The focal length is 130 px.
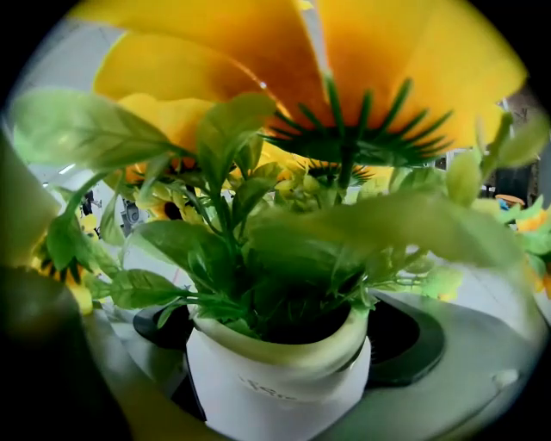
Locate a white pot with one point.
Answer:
(276, 379)

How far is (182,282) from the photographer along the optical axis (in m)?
0.794

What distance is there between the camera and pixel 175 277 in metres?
0.850
